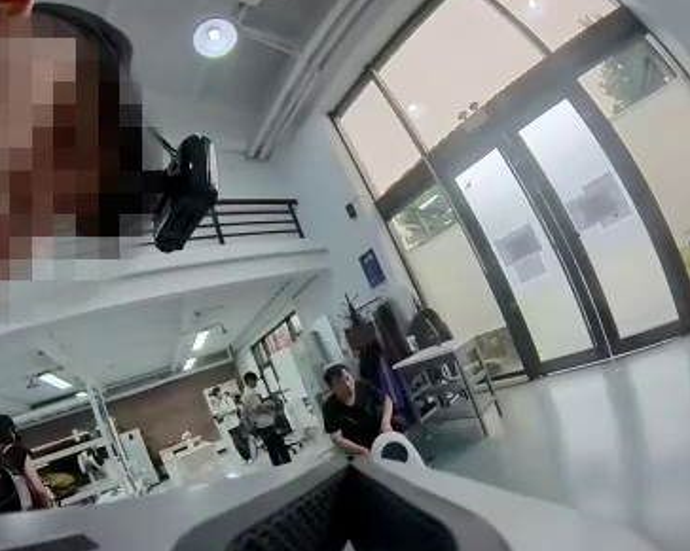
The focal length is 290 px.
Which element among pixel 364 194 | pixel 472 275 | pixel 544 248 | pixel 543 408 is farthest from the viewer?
pixel 364 194

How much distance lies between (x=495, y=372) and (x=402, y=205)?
2.245 meters

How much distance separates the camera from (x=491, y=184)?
2.692m

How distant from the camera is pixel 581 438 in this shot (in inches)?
48.15

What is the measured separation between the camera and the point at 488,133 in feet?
8.572

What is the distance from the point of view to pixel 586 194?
2043mm

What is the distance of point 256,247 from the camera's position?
11.819ft

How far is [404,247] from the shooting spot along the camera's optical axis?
3593mm

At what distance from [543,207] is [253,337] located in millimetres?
5579

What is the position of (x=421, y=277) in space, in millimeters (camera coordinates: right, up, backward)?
(939, -11, -3453)

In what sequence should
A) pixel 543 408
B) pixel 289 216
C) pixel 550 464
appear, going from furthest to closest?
pixel 289 216, pixel 543 408, pixel 550 464

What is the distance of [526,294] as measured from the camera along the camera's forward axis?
2539 mm

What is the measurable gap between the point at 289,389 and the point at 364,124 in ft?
15.827

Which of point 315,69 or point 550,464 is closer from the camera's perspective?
point 550,464

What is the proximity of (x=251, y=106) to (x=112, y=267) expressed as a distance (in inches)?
142.91

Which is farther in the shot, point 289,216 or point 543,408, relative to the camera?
point 289,216

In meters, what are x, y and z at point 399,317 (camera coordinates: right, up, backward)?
(0.598, -0.455, -3.107)

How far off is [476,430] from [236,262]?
3.164m

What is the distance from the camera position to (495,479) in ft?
4.213

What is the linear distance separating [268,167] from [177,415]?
571.5 centimetres

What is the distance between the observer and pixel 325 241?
4.223 meters

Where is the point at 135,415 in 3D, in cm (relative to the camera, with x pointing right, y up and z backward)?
(-481.1, -300.1, -519.9)

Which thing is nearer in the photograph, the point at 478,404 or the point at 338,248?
the point at 478,404
